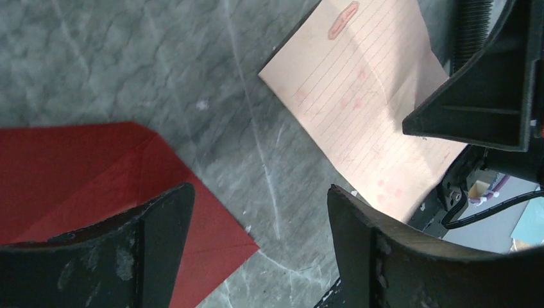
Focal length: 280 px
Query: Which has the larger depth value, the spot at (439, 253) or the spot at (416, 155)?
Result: spot at (416, 155)
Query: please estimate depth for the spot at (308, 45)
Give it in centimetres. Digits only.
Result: 17.9
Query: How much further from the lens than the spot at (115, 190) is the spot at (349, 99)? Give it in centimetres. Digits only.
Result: 6.8
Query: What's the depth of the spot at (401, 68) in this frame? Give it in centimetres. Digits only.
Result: 23.2
